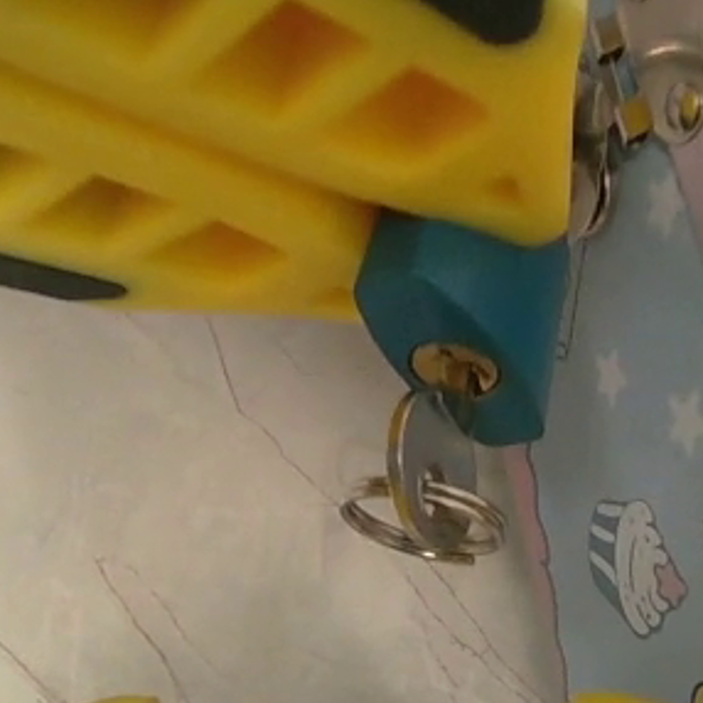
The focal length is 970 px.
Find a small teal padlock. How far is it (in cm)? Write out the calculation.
Pixel: (465, 340)
Edges: (362, 316), (556, 348)
Span in pixels = √((556 - 362)² + (348 - 316)²) = 197 px
Real span ≈ 1.8 cm
Distance = focal length · real span / span in pixels = 970 · 1.8 / 197 = 8.9 cm
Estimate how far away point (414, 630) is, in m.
0.148
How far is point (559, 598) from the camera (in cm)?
13.9
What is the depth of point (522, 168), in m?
0.073
